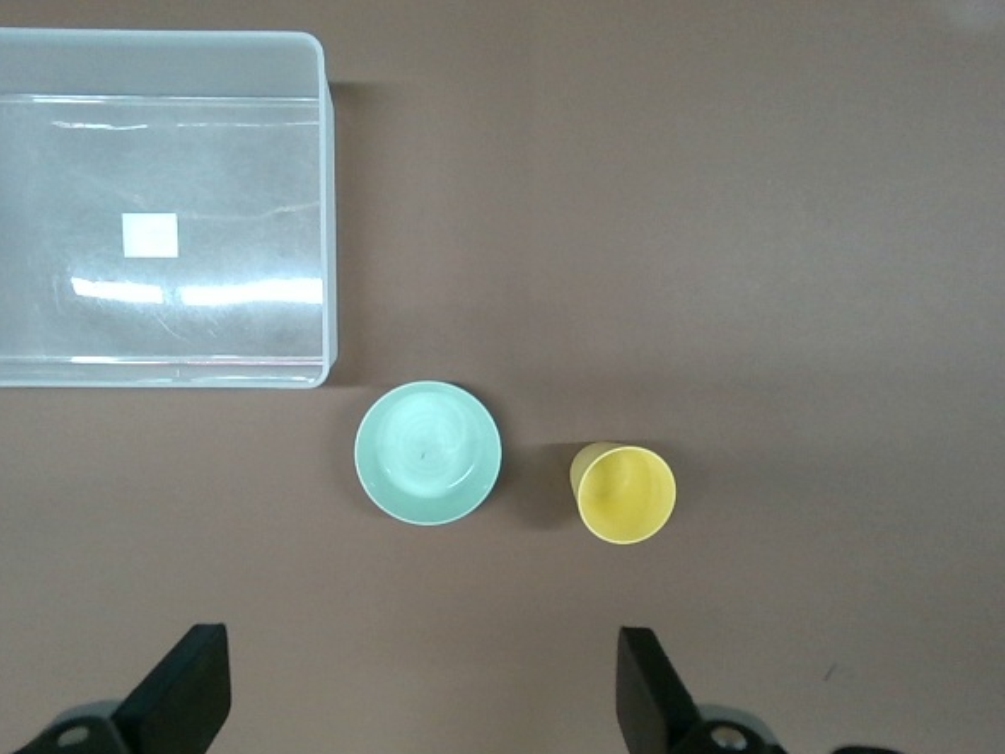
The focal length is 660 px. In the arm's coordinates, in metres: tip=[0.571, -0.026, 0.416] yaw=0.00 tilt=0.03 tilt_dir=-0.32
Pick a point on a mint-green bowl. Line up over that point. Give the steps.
Mint-green bowl: at (430, 454)
Spot straight below the gripper: (439, 441)
Error right in the picture ≈ -0.008 m
Error up in the picture ≈ -0.012 m
Picture right, in the arm's axes = (cos(yaw), sin(yaw)) = (cos(0.00), sin(0.00)) = (1.000, 0.000)
Picture up, in the arm's axes = (-sin(yaw), cos(yaw)) = (0.000, 1.000)
Move = error right × picture right + error up × picture up = -0.008 × (1.000, 0.000) + (-0.012) × (0.000, 1.000) = (-0.008, -0.012) m
New position = tip + move = (0.571, -0.026) + (-0.008, -0.012) = (0.563, -0.038) m
Distance to move = √((-0.008)² + (-0.012)²) = 0.014 m
Lined up before moving (within 0.02 m)? 0.014 < 0.02, so yes
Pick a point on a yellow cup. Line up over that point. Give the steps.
Yellow cup: at (625, 493)
Spot straight below the gripper: (439, 441)
Error right in the picture ≈ 0.160 m
Error up in the picture ≈ -0.047 m
Picture right, in the arm's axes = (cos(yaw), sin(yaw)) = (cos(0.00), sin(0.00)) = (1.000, 0.000)
Picture up, in the arm's axes = (-sin(yaw), cos(yaw)) = (0.000, 1.000)
Move = error right × picture right + error up × picture up = 0.160 × (1.000, 0.000) + (-0.047) × (0.000, 1.000) = (0.160, -0.047) m
New position = tip + move = (0.571, -0.026) + (0.160, -0.047) = (0.731, -0.073) m
Distance to move = √(0.160² + (-0.047)²) = 0.167 m
Lined up before moving (within 0.02 m)? 0.167 ≥ 0.02, so no
